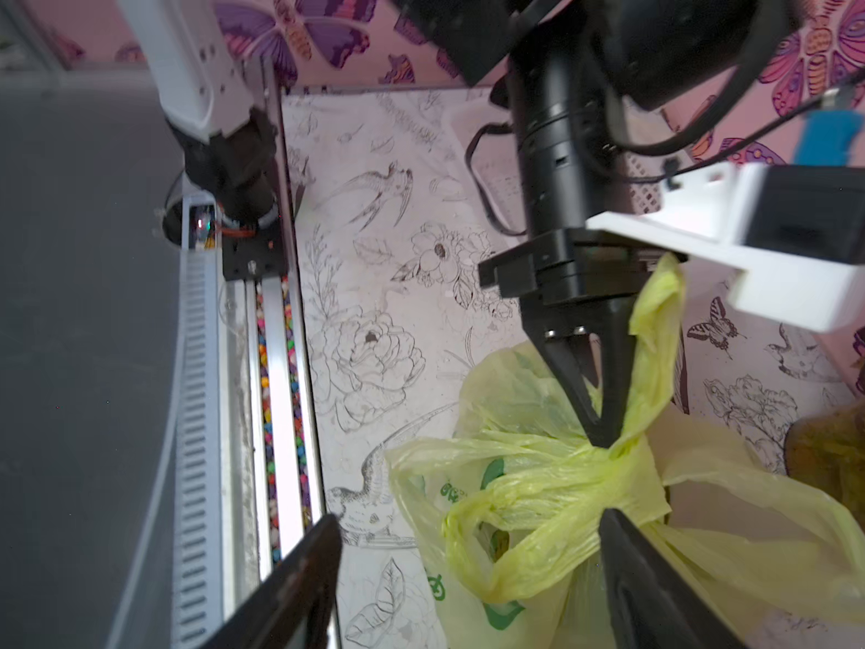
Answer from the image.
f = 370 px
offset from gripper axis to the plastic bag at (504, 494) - 1.5 centimetres to the right, 6.3 centimetres down
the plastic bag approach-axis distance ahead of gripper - 6.6 centimetres
